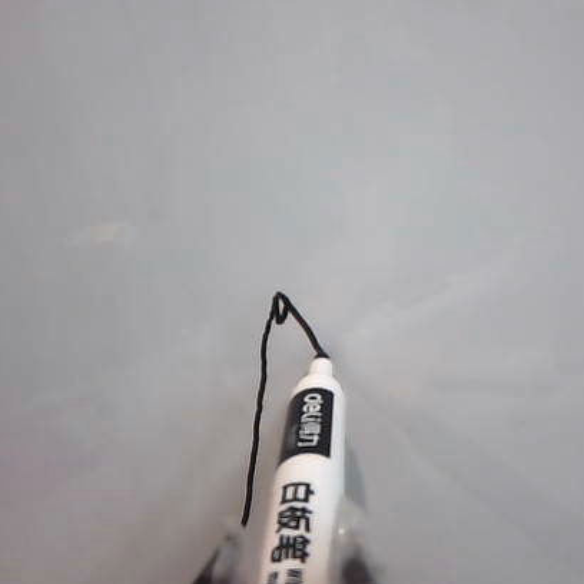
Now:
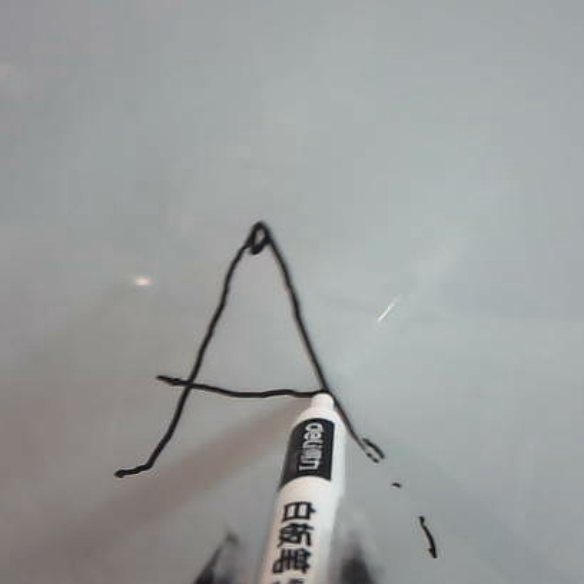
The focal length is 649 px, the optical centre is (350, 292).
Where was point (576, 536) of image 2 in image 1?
out of view
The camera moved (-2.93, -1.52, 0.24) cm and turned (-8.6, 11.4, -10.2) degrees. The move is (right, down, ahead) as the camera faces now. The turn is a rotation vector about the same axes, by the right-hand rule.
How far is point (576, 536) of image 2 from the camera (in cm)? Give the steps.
Same point in image 1: out of view, so can't triangulate
Depth by eye ≈ 19.1 cm
